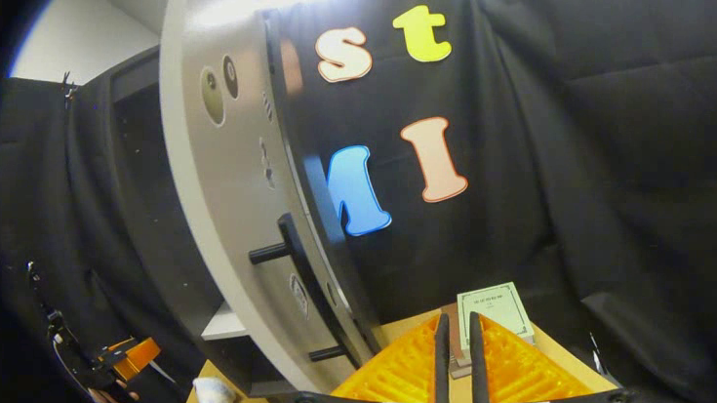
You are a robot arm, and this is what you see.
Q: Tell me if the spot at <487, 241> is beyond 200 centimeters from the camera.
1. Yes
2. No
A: 2
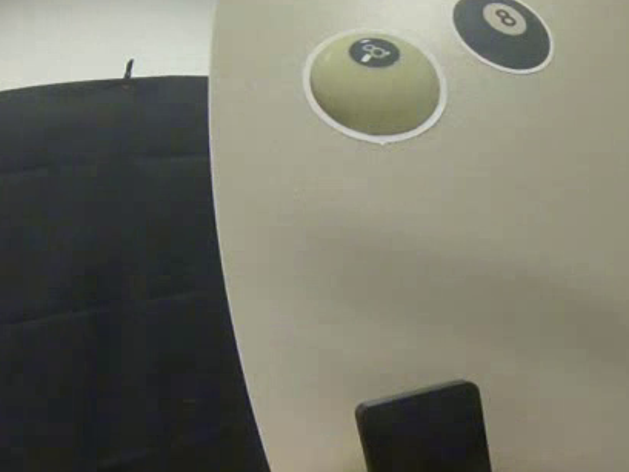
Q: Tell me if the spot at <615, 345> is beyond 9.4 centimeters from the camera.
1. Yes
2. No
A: 1
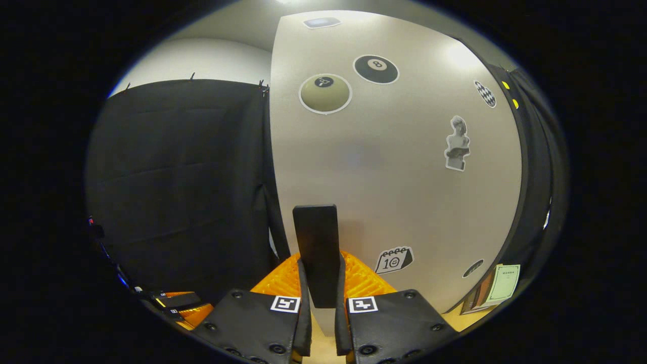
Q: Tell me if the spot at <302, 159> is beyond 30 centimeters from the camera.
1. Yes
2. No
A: 2
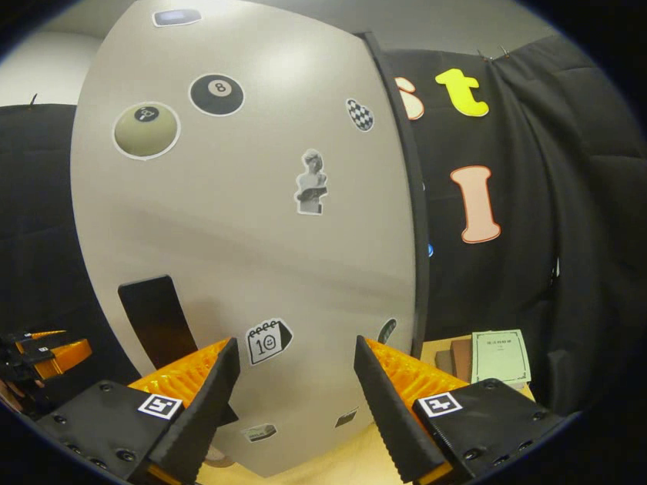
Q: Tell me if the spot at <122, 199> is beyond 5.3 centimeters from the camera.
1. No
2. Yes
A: 2
